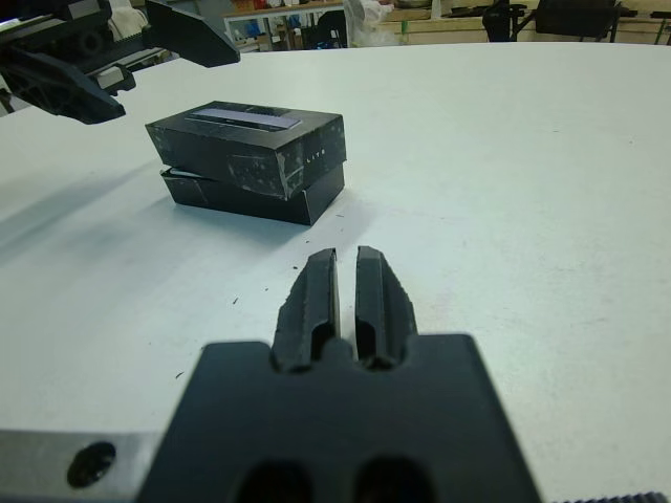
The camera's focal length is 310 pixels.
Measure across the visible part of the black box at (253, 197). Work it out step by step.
Real size ~ 11.1 cm
Edges: (174, 199), (337, 195)
Apparent size = sqrt((337 - 174)**2 + (199 - 195)**2) = 163 px
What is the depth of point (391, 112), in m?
0.315
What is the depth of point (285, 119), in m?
0.177
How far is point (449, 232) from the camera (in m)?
0.162
